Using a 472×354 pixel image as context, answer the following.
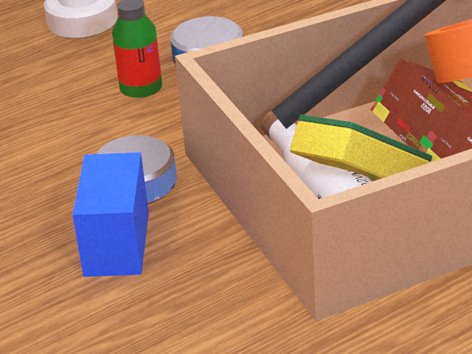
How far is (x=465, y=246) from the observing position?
3.858 ft

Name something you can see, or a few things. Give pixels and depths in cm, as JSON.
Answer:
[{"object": "bottle", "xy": [136, 51], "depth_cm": 143.4}]

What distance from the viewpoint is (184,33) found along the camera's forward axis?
4.962ft

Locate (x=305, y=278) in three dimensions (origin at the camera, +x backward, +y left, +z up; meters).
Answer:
(-1.135, -0.061, -0.089)

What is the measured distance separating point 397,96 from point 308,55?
0.382 ft

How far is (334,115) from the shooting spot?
140.7 cm

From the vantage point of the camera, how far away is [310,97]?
50.83 inches

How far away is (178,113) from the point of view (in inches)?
56.58

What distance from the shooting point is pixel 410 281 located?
116.8 cm

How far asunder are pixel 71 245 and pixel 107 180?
0.280ft

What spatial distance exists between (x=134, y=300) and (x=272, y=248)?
0.135m

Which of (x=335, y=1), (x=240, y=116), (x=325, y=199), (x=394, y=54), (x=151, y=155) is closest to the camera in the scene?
(x=325, y=199)

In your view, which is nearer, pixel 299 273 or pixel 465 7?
pixel 299 273

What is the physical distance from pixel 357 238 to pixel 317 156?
10.3cm

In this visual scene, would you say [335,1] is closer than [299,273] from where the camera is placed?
No

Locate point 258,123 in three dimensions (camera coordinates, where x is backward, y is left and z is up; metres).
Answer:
(-1.372, -0.024, 0.057)

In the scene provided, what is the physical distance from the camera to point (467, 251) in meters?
1.180

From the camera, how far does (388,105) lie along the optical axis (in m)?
1.297
